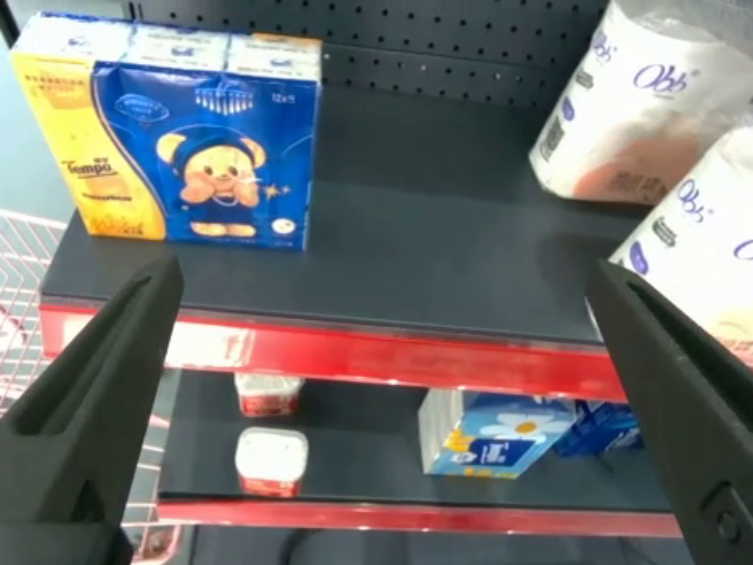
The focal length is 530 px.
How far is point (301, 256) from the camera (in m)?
0.400
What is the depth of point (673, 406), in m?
0.091
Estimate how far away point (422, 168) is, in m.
0.477
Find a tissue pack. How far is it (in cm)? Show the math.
Pixel: (176, 107)
Endpoints: (37, 120), (313, 146)
Apparent span = sqrt((313 - 37)**2 + (146 - 120)**2) = 277 px
Real span ~ 16.1 cm
Depth = focal length * real span / apparent span = 530 * 16.1 / 277 = 30.8 cm
